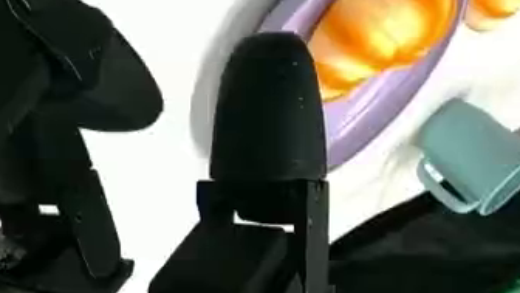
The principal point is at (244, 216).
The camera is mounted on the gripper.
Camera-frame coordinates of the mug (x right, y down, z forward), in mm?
(212, -56, 555)

